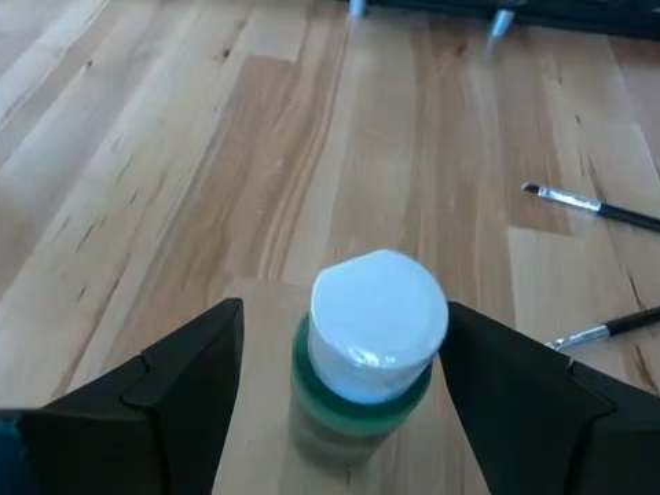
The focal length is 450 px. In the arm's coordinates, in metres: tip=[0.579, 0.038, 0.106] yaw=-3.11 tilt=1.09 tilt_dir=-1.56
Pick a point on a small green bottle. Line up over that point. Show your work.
Small green bottle: at (367, 360)
Going straight down, the gripper lands at: (343, 328)
Error right in the picture ≈ 0.001 m
Error up in the picture ≈ -0.020 m
Picture right, in the arm's axes = (cos(yaw), sin(yaw)) = (cos(-3.11), sin(-3.11)) = (-1.000, -0.032)
Picture up, in the arm's axes = (-sin(yaw), cos(yaw)) = (0.032, -1.000)
Move = error right × picture right + error up × picture up = 0.001 × (-1.000, -0.032) + (-0.020) × (0.032, -1.000) = (-0.002, 0.020) m
Goal = tip + move = (0.579, 0.038) + (-0.002, 0.020) = (0.577, 0.058) m
Distance to move = √((-0.002)² + 0.020²) = 0.02010 m
Already lined up (within 0.02 m)? 0.02010 ≥ 0.02, so no
